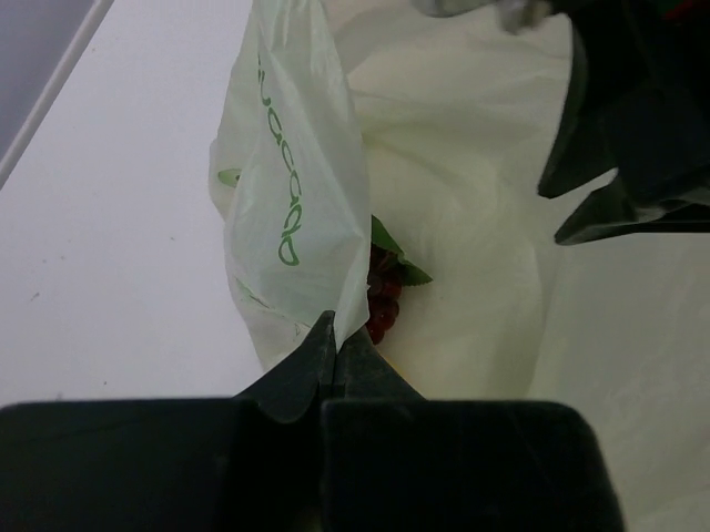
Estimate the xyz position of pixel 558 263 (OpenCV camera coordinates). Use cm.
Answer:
(13.6, -0.6, 29.3)

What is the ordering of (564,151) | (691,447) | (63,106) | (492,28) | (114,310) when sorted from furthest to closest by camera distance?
(63,106), (114,310), (492,28), (691,447), (564,151)

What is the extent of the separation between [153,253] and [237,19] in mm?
238

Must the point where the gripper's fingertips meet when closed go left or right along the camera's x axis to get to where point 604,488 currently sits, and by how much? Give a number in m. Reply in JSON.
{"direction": "right", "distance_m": 0.023}

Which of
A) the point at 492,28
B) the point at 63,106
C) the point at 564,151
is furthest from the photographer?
the point at 63,106

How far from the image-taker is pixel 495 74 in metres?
0.321

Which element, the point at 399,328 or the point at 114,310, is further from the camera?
the point at 114,310

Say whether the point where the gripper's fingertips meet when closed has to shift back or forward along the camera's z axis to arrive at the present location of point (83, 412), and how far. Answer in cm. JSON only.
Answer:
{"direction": "back", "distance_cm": 11.6}

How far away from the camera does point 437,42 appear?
0.339 meters

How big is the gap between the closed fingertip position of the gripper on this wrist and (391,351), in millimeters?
185

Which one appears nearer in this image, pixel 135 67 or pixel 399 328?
pixel 399 328

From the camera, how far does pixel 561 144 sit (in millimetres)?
170

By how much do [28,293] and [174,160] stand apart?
9.08 inches

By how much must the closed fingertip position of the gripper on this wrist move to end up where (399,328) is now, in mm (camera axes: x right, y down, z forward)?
(37, 26, 176)

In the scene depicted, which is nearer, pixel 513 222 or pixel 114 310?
pixel 513 222

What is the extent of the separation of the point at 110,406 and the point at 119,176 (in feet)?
1.568

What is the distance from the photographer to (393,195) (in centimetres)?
33.8

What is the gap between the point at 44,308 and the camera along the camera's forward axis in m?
0.457

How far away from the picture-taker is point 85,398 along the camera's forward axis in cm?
42.4

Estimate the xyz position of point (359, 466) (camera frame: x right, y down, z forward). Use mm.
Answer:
(0, 14, 31)

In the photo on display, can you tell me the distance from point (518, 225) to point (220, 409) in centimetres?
29.8

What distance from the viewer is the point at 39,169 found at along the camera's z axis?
1.591 ft

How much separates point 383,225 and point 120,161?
11.60 inches

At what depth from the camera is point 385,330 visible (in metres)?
0.329

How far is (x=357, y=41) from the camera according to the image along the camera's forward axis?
14.27 inches

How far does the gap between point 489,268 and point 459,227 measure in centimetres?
3.7

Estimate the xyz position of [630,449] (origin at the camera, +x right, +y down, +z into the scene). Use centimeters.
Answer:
(17.2, 11.2, 27.0)
